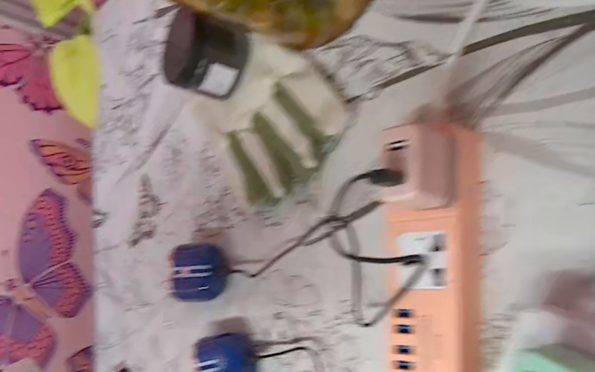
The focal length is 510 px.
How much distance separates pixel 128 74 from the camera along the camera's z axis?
2.255 ft

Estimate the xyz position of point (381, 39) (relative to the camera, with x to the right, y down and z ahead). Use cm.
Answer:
(6.0, -9.9, 41.8)

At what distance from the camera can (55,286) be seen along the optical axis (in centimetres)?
73.6

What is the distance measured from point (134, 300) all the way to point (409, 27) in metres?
0.434

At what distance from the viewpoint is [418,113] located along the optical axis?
38.8 centimetres

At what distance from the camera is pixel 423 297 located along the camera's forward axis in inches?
12.94

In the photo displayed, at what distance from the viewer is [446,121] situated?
34.1 cm

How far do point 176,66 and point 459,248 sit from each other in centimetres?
29.8

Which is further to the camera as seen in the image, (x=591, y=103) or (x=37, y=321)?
(x=37, y=321)

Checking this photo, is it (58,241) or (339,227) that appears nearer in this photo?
(339,227)

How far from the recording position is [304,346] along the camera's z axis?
421 mm

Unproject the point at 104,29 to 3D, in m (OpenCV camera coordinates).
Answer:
(-0.281, -0.207, 0.749)

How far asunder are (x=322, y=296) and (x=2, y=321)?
0.515 meters

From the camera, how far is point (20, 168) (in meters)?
0.738

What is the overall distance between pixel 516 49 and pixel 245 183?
0.767 ft

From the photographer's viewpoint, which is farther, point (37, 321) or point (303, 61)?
point (37, 321)

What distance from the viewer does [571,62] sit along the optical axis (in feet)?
1.071

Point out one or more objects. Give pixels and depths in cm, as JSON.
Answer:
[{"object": "glove", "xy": [276, 128], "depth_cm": 46.6}, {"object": "blue shaver", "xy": [225, 367], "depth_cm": 44.4}]
